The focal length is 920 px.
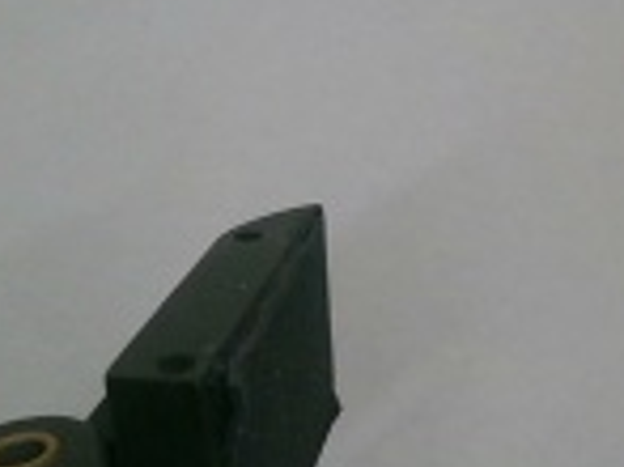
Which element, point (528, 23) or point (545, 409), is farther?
point (528, 23)

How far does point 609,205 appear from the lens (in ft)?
0.670

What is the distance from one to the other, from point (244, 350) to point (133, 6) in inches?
5.46

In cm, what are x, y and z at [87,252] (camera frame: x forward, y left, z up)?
(17.3, 3.8, -0.4)

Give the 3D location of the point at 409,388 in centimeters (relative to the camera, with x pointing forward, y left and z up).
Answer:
(17.2, -1.8, -2.9)

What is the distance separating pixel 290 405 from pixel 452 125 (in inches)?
4.96

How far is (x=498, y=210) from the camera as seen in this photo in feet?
0.646

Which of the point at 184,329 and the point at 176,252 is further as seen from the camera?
the point at 176,252

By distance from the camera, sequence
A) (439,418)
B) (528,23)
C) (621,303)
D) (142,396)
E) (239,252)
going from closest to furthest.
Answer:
1. (142,396)
2. (239,252)
3. (439,418)
4. (621,303)
5. (528,23)

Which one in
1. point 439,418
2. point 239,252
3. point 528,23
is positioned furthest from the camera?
point 528,23

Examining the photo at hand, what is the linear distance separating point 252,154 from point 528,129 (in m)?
0.065

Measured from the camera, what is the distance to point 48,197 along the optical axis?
176 millimetres

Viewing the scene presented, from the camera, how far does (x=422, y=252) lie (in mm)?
187

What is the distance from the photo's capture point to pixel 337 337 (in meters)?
0.174

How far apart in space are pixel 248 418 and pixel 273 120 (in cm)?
12.3

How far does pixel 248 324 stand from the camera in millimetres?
83

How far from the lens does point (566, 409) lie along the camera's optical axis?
0.176m

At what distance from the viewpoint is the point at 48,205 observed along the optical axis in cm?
17.6

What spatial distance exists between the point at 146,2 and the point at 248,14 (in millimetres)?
21

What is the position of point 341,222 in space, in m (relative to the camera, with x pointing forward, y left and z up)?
(0.187, -0.006, 0.002)

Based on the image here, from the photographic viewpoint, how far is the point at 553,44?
0.226 meters
